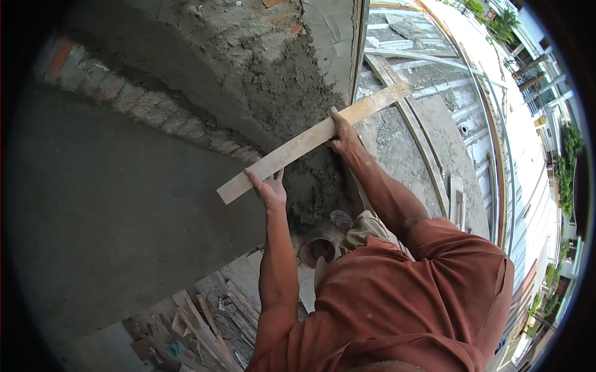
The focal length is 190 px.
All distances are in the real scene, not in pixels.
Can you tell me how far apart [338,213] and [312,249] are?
1.067 feet

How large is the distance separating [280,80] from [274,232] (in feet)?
1.552

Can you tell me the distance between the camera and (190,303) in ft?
5.130

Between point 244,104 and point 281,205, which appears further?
point 244,104

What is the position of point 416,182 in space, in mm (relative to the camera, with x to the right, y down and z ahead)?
(694, -53, 948)

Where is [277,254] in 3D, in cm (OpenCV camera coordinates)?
(-4.5, 14.9, 44.0)

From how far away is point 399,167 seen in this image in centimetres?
96.0

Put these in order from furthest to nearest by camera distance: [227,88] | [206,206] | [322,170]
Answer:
[322,170], [206,206], [227,88]

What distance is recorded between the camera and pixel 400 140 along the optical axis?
3.206 feet

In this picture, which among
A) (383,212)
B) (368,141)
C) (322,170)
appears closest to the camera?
(383,212)

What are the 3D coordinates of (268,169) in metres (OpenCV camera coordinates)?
(-0.076, -0.062, 0.525)

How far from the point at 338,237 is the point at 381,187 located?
1.014 metres

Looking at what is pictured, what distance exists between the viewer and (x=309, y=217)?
1.331 meters

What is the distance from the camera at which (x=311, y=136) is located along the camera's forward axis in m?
0.518

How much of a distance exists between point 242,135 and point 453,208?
1.238 meters

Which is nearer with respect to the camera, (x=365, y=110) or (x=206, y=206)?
(x=365, y=110)

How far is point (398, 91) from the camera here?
49.8cm

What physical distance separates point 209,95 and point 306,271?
1292mm

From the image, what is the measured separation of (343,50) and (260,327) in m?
0.775

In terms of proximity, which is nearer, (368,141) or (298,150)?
(298,150)

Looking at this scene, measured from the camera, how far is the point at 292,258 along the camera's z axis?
442 mm

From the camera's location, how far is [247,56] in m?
0.396

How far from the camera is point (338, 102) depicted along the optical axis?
0.831 metres
